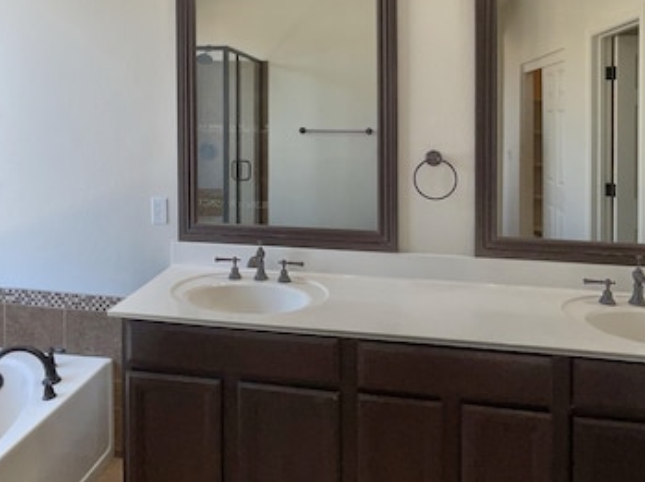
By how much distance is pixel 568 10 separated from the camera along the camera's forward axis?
2266 mm

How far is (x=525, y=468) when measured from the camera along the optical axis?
1.86 m

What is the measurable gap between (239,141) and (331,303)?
802 millimetres

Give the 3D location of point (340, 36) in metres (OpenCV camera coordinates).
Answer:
(0.07, -0.79, 2.40)

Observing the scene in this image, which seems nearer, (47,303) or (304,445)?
(304,445)

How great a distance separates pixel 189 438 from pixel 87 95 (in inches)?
58.7

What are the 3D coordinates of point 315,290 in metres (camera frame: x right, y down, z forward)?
(-0.03, 0.18, 2.32)

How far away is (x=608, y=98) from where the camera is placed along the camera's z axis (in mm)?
2261

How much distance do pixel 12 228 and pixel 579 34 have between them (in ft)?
8.01

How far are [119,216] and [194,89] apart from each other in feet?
2.09

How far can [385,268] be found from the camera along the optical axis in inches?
96.3

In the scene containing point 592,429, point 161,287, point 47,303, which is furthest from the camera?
point 47,303

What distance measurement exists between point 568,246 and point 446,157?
0.54 metres

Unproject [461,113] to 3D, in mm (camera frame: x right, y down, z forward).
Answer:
(515, -480, 2368)

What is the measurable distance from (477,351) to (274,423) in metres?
0.67

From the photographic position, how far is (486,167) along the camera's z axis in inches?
93.0

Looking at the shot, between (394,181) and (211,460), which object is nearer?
(211,460)

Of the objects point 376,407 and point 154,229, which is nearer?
point 376,407

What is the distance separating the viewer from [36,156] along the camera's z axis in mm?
2668

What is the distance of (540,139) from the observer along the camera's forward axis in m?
2.33

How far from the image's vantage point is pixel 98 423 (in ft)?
8.52

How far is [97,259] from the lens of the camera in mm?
2683

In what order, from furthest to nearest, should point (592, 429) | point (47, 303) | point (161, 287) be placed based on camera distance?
point (47, 303) > point (161, 287) > point (592, 429)
